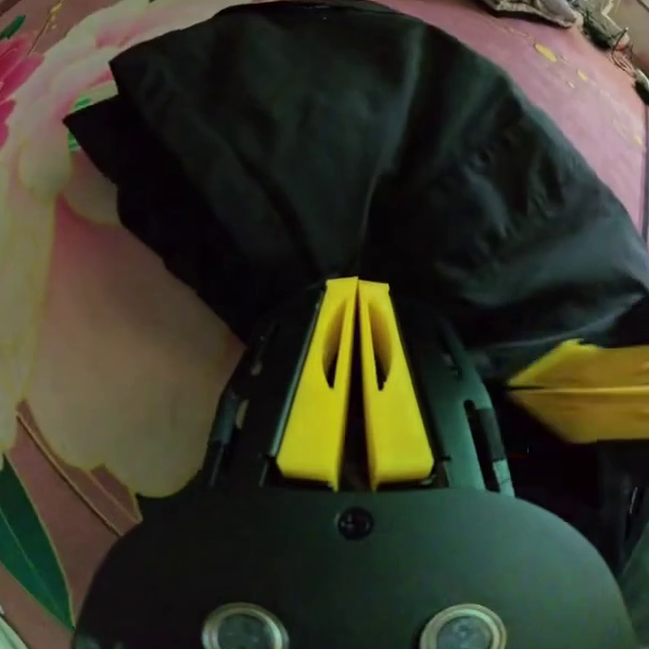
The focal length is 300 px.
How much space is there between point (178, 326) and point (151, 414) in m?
0.062

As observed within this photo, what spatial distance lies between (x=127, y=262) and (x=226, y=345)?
0.329ft

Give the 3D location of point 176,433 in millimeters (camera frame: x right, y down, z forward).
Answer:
(-97, 72, 184)

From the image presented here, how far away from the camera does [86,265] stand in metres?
0.195

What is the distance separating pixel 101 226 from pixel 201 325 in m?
0.123

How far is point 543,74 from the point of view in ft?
0.996

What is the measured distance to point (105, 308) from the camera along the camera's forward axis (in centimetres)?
19.2

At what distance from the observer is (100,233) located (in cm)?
20.0

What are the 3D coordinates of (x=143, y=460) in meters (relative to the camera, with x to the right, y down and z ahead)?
(-0.122, 0.093, 0.178)

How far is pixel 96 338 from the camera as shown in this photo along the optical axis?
0.188 meters

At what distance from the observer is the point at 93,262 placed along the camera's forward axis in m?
0.196

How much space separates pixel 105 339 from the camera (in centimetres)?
18.9

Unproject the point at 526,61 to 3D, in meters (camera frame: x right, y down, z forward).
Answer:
(0.326, -0.428, 0.305)

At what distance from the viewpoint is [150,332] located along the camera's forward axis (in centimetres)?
19.3

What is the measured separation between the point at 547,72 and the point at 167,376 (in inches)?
26.41

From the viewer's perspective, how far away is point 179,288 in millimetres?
199
